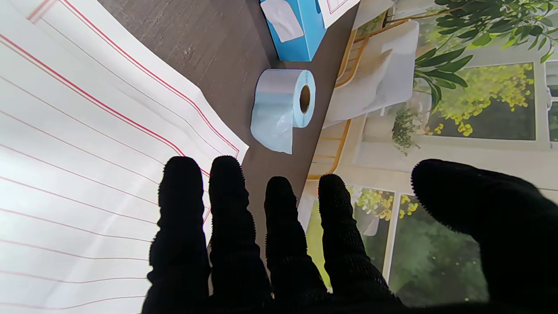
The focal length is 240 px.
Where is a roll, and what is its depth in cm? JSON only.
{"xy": [283, 102], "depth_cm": 33.4}
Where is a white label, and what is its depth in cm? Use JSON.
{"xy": [283, 19], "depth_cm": 33.8}
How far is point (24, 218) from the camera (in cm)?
14.5
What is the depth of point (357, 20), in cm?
77.0
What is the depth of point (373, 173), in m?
0.520
